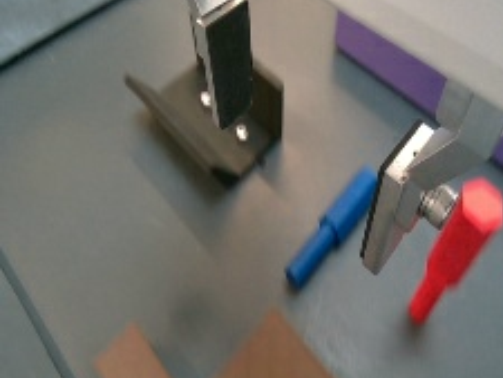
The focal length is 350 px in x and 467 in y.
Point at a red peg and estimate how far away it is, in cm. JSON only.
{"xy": [479, 211], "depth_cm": 18.0}
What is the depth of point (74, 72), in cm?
37.2
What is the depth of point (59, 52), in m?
0.386
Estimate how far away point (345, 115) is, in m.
0.351
